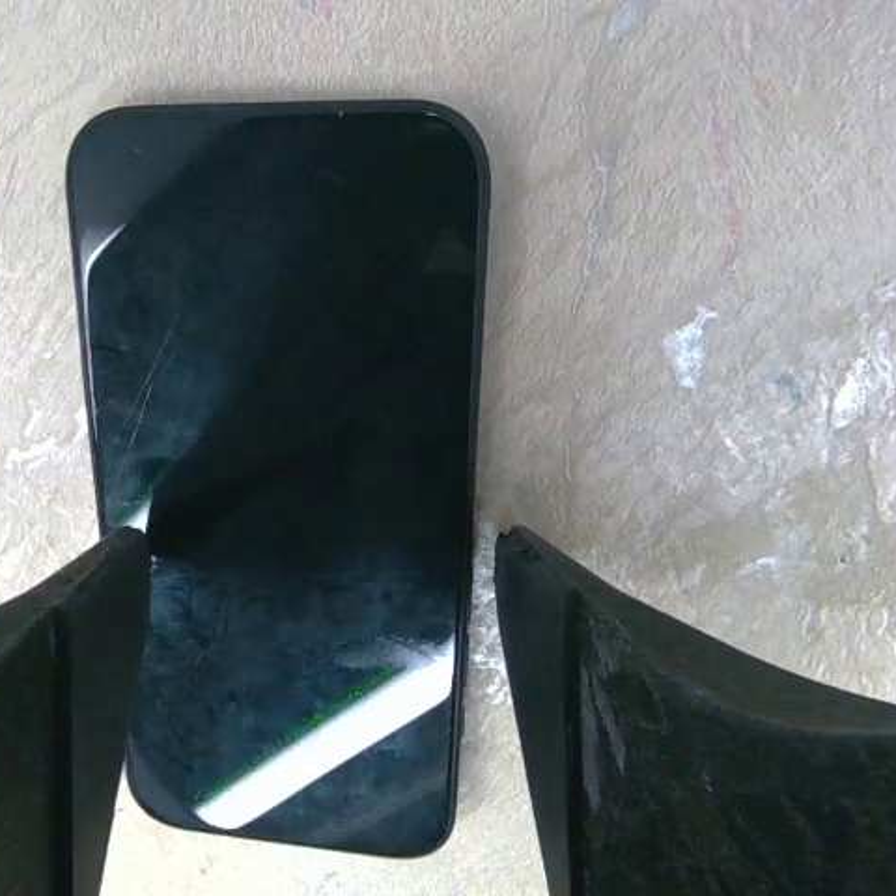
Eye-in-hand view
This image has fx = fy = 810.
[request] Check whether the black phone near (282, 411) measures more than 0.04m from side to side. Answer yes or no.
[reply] Yes
